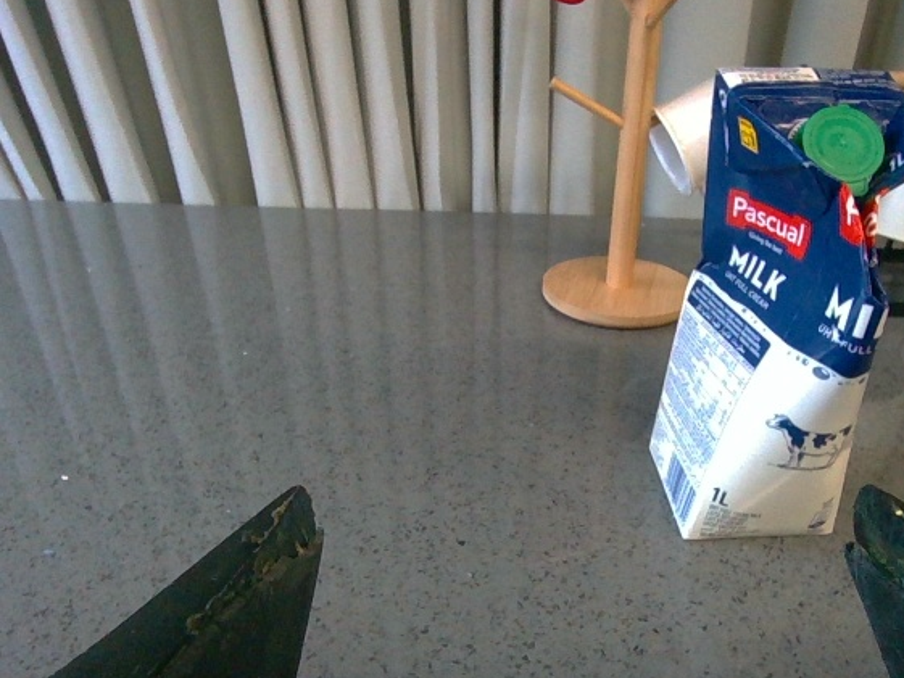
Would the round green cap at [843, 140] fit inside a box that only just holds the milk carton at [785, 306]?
Yes.
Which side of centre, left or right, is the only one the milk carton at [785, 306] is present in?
Right.
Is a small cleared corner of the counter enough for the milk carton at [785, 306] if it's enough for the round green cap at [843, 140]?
No.
